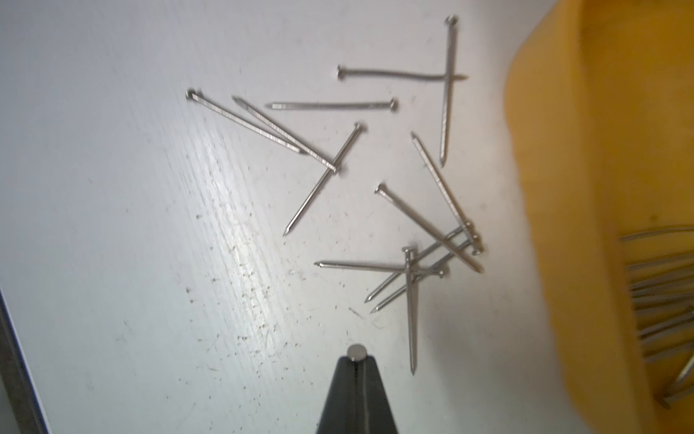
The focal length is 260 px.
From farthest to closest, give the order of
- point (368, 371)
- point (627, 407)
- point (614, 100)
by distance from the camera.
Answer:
point (614, 100)
point (627, 407)
point (368, 371)

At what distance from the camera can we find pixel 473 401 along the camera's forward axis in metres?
0.157

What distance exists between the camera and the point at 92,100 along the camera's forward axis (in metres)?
0.160

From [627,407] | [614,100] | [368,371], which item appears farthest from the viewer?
[614,100]

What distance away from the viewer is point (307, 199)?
0.508 ft

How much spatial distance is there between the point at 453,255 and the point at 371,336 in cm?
6.6

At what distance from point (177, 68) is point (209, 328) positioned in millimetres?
144

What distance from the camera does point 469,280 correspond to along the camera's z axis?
0.504ft

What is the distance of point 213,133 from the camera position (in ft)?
0.515

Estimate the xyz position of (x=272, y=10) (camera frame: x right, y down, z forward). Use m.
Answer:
(-0.042, -0.109, 0.153)

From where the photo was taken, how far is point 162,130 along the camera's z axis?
6.24 inches

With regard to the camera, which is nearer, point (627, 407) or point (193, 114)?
point (627, 407)

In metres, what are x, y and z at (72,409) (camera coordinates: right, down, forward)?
(-0.170, 0.112, 0.169)

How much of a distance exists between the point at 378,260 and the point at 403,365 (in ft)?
0.203

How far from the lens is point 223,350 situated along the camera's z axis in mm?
163

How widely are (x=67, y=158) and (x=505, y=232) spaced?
10.30 inches

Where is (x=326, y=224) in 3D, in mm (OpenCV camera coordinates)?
(-12, 4, 156)

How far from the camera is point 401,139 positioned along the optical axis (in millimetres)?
152

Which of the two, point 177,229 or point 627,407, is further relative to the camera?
point 177,229

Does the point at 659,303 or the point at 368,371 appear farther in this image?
the point at 659,303

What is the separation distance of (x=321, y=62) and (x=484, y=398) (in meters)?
0.209

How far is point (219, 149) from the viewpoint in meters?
0.157

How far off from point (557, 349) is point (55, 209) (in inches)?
12.13
